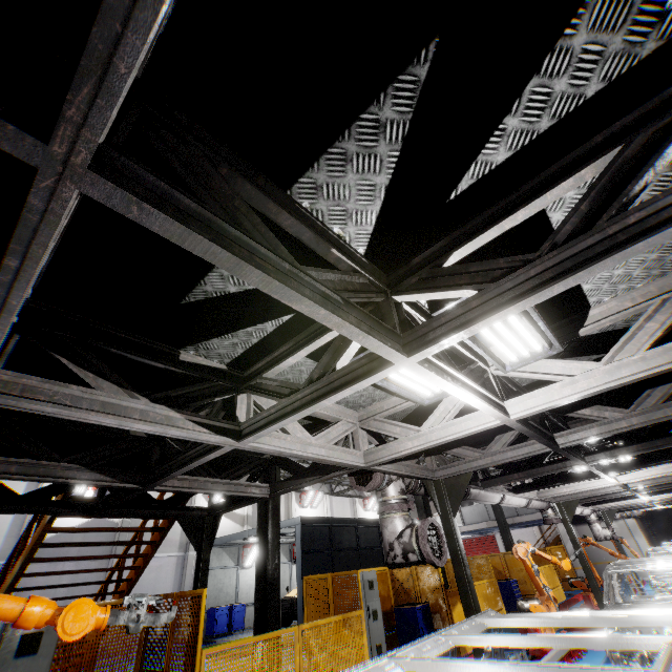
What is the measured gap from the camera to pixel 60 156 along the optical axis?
3.44ft

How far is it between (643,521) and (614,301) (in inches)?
1260

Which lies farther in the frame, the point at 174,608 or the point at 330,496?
the point at 330,496

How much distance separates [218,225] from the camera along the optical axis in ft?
4.85

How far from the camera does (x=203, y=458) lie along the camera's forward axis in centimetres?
361

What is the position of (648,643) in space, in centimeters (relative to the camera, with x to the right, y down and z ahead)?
(155, 153, 167)

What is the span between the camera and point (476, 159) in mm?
2027

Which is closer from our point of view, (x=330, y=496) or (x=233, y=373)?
(x=233, y=373)

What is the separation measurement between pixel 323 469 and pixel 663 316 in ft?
14.2

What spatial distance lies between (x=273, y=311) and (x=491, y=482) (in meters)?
6.54

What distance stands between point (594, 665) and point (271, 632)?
6.58m

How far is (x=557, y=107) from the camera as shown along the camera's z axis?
183cm

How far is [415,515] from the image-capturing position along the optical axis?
127ft

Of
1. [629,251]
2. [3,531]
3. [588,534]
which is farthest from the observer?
[588,534]

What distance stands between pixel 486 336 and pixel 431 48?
2186mm

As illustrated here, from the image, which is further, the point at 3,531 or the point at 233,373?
the point at 3,531

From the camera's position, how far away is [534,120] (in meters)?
1.88

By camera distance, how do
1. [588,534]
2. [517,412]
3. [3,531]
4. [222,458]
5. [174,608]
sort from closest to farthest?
[174,608], [517,412], [222,458], [3,531], [588,534]

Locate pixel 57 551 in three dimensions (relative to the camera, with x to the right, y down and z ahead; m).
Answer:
(-13.39, 10.37, 16.14)

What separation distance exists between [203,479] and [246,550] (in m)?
19.5

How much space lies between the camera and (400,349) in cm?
237

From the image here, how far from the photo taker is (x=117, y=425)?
8.90ft

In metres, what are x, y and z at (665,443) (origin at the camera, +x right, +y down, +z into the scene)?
(5.44, 1.78, 5.55)
